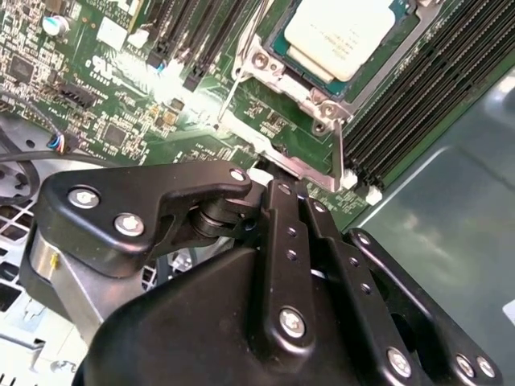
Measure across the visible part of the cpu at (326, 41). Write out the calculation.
Real size ≈ 4.8 cm
Opposite edges: (286, 41), (381, 41)
Size in the image = 381 − 286 = 95 px
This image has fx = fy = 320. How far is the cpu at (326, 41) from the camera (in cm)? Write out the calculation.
Distance from the camera = focal length × real size ÷ size in the image = 320 × 4.8 ÷ 95 = 16.2 cm
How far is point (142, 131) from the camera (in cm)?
19.4
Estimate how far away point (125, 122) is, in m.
0.192
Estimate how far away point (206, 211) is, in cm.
11.2
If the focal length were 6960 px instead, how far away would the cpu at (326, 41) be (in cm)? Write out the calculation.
Distance from the camera = focal length × real size ÷ size in the image = 6960 × 4.8 ÷ 95 = 351.7 cm
